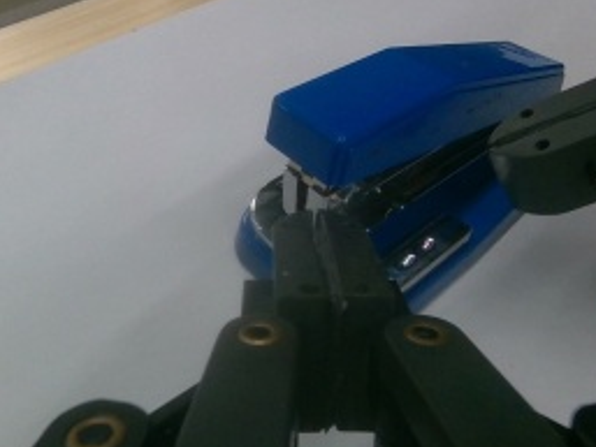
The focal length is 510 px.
camera-to-spot at pixel (560, 246) distance: 163 mm
the spot at pixel (168, 91) depth from viewpoint: 216 mm
the spot at pixel (200, 225) depth beyond the spot at pixel (161, 387): 37 mm
